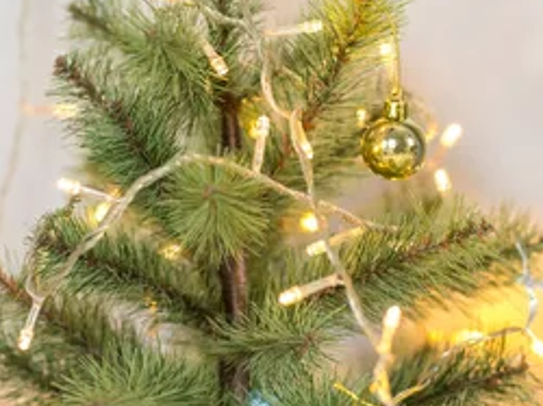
<question>Can you measure the gold ornament ball at (394, 144) to the pine branch at (120, 270) in feet?</question>
<answer>0.5 ft</answer>
<question>Can you measure the point at (379, 252) to the tree trunk at (240, 383) in feet?</question>
<answer>0.4 ft</answer>
<question>Can you measure the point at (222, 16) to the point at (435, 1) in feet?</question>
<answer>0.9 ft</answer>
<question>For this image, determine the depth of the gold ornament ball at (394, 144). Answer in feet.</question>
<answer>4.2 ft</answer>
